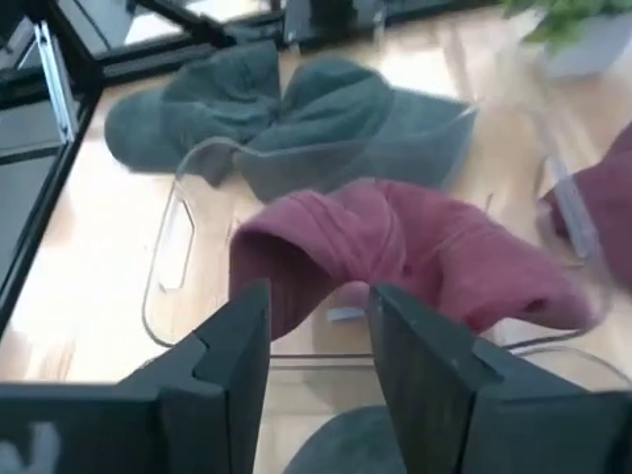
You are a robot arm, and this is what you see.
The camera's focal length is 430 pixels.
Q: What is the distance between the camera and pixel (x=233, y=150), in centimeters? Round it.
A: roughly 44 centimeters
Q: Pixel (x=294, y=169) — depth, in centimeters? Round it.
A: roughly 40 centimeters
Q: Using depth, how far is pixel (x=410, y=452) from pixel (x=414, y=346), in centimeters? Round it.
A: roughly 2 centimeters
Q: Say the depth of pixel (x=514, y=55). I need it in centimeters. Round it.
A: roughly 50 centimeters
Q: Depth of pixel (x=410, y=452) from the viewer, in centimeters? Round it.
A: roughly 9 centimeters
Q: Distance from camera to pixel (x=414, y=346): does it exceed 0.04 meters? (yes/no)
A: yes
